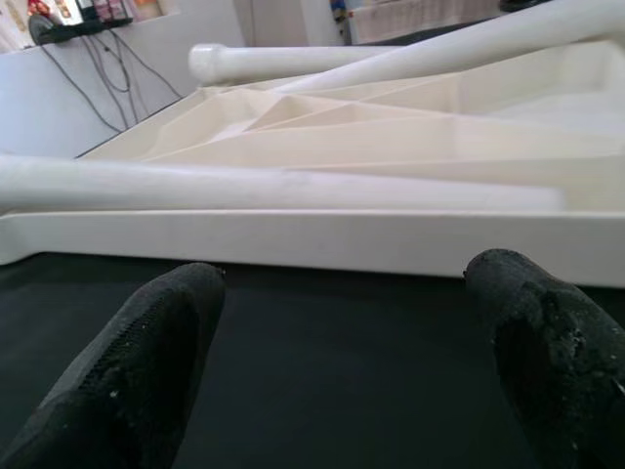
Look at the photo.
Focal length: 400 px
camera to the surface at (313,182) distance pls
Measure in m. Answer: The surface at (313,182) sits about 0.205 meters away.
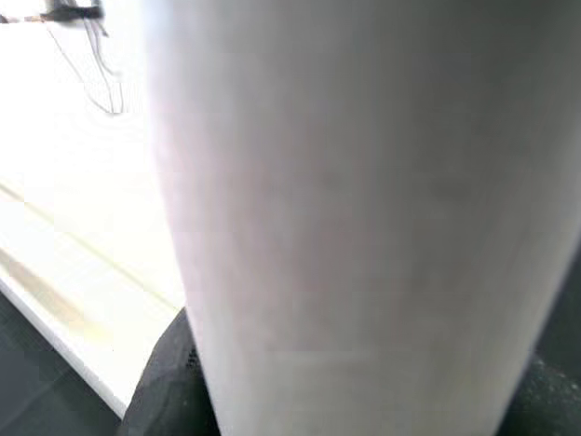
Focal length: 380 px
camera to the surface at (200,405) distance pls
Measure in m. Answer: The surface at (200,405) sits about 0.064 meters away.
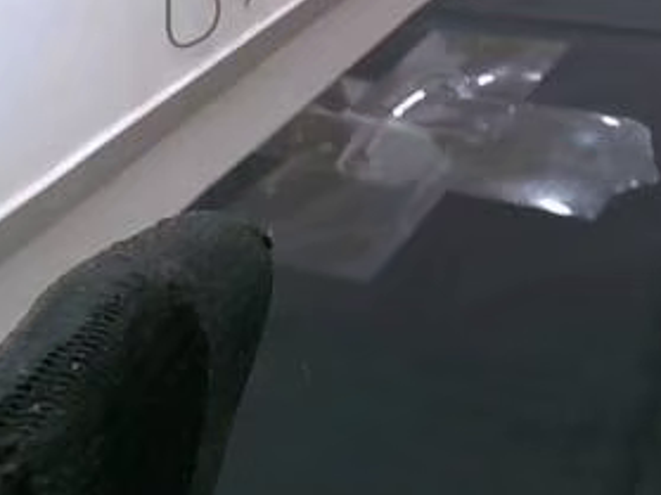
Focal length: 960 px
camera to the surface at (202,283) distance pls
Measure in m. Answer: The surface at (202,283) sits about 0.084 meters away.
